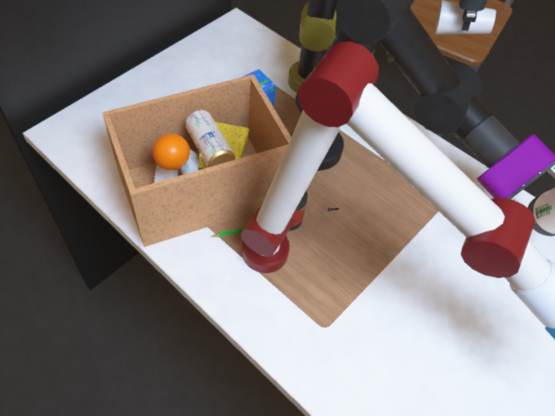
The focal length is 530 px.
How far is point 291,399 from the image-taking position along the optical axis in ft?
2.853

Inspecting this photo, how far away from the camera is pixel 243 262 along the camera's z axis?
0.987m

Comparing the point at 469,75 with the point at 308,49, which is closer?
the point at 469,75

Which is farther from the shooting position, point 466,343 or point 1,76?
point 1,76

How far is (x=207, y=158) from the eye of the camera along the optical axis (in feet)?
3.043

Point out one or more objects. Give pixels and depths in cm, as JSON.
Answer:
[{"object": "can", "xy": [209, 139], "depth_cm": 94.2}, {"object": "cup", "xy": [456, 21], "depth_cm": 108.1}]

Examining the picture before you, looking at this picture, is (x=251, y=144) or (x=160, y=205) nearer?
(x=160, y=205)

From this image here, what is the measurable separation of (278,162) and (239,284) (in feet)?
0.767

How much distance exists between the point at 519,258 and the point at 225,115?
0.641 m

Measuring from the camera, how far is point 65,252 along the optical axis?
1.885 metres

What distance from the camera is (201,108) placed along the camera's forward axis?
1032 millimetres

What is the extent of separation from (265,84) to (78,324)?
1.094m

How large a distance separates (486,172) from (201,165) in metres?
0.499

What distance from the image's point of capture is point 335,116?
1.968 feet

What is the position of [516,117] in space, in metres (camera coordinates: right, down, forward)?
(1.080, -0.410, 2.463)

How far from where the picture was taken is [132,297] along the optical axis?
180.8 cm

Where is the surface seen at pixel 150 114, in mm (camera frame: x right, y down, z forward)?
(-241, -178, 986)

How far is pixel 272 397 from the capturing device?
1.662m
